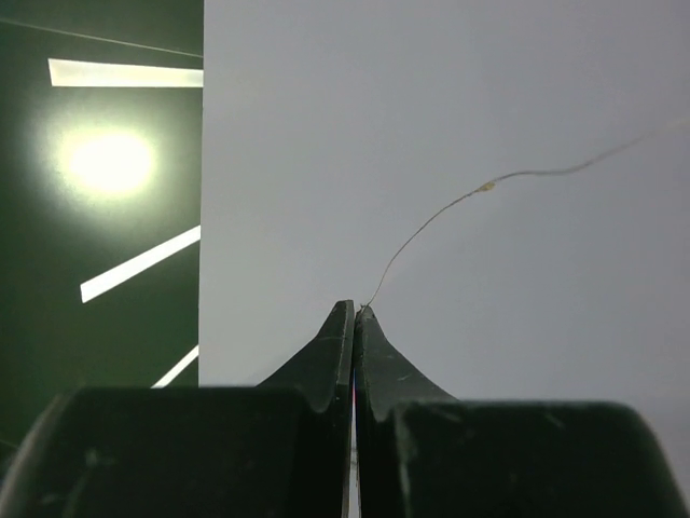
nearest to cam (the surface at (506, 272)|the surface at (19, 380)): the surface at (506, 272)
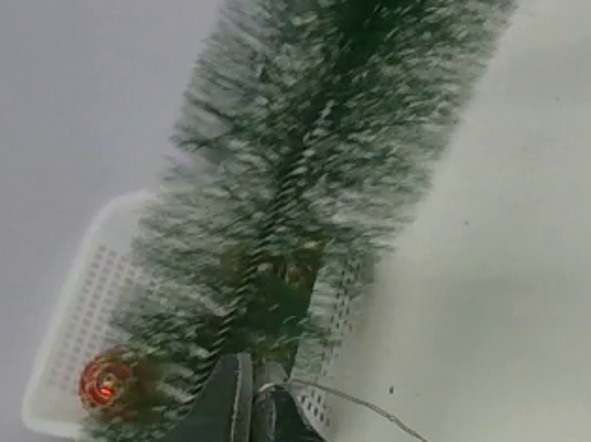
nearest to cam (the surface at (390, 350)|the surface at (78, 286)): the surface at (390, 350)
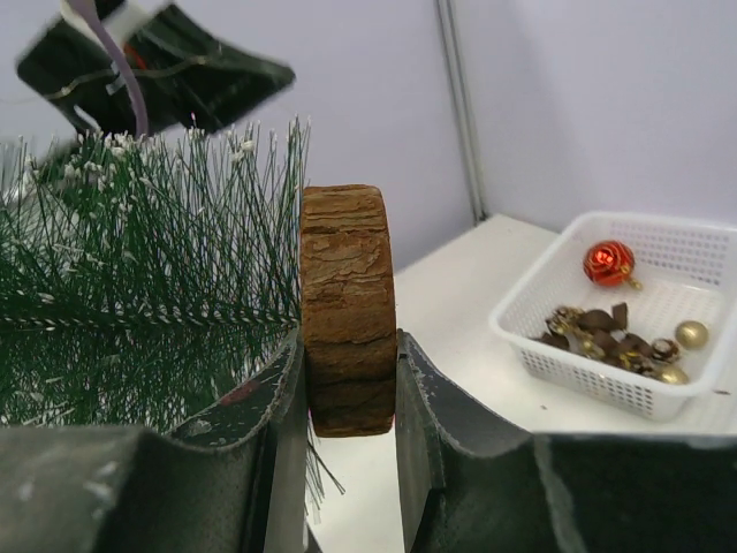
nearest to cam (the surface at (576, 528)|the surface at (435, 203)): the surface at (576, 528)
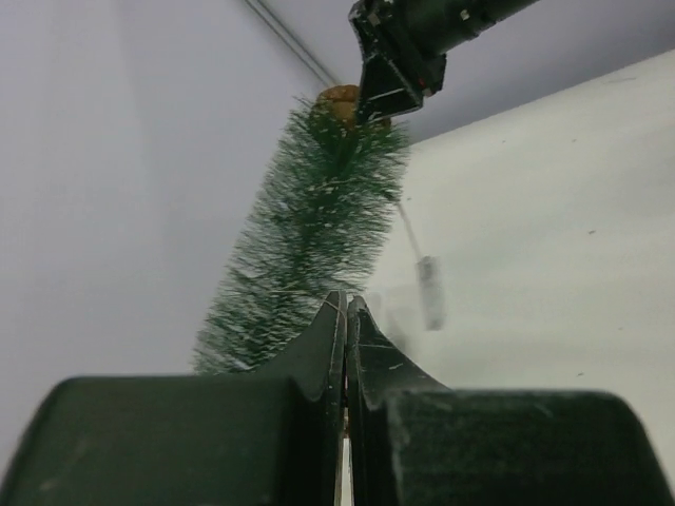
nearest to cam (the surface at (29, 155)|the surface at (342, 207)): the surface at (342, 207)
